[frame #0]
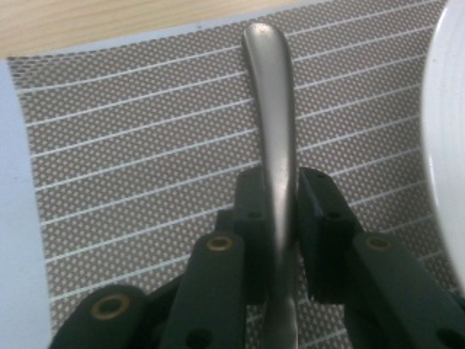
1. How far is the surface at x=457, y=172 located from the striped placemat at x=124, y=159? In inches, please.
Estimated: 4.1 inches.
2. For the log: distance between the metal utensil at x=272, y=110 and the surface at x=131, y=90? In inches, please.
Estimated: 2.2 inches.
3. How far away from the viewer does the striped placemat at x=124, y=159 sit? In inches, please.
Roughly 4.6 inches.
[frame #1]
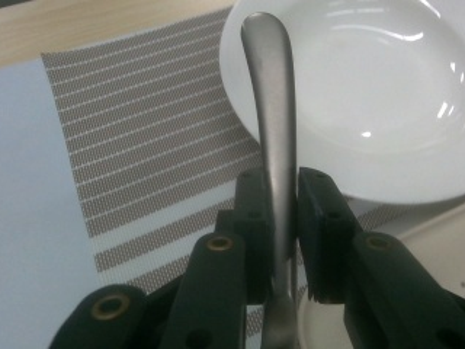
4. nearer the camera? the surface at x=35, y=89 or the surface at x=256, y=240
The surface at x=256, y=240, it seems.
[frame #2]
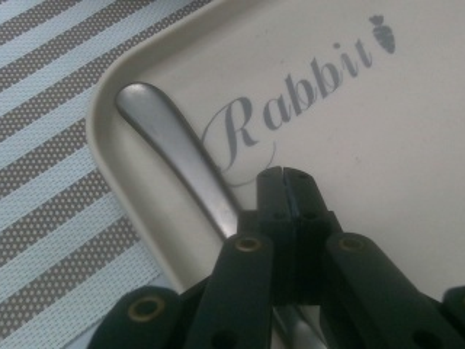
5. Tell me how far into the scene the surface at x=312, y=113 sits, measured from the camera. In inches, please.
It's 4.9 inches away.
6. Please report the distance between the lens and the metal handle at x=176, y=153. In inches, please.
It's 4.7 inches away.
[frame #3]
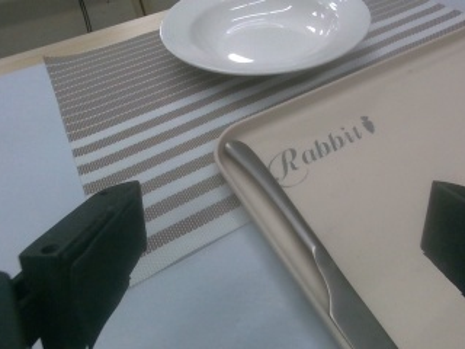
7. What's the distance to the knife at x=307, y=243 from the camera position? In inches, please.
Looks like 7.4 inches.
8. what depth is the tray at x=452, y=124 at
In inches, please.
The camera is 9.4 inches from the tray at x=452, y=124.
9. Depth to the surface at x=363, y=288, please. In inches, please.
6.7 inches or so.
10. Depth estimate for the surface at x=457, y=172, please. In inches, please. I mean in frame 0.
Somewhere near 3.2 inches.
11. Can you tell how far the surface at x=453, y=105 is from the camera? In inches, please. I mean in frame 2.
About 4.8 inches from the camera.
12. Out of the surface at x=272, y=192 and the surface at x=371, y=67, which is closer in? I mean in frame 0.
I'd say the surface at x=272, y=192.
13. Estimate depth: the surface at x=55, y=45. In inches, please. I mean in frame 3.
It's 17.3 inches away.
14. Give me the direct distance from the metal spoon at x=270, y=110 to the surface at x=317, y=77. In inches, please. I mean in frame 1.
roughly 6.4 inches
